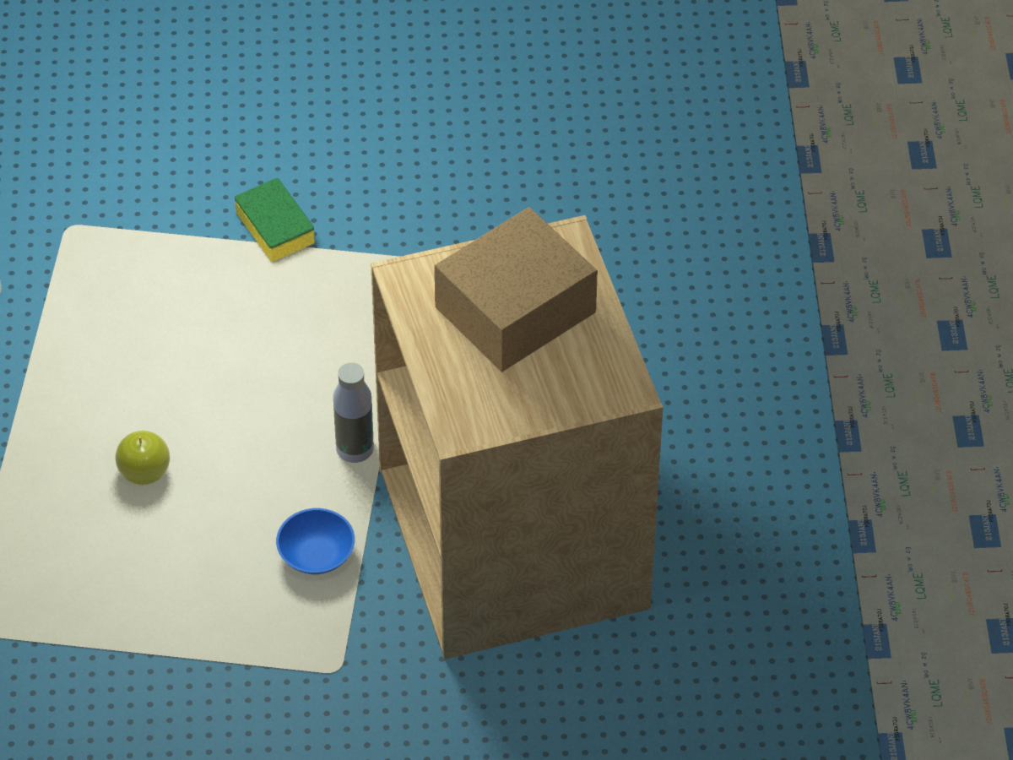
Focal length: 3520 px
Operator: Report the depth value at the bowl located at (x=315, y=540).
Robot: 4.06 metres
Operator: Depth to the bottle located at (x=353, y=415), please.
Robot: 4.06 metres
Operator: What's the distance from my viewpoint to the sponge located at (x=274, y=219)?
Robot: 4.33 metres
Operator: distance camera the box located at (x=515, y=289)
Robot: 3.72 metres
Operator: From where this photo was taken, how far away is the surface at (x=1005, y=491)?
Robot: 4.95 metres
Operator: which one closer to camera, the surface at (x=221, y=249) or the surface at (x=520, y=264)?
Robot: the surface at (x=520, y=264)
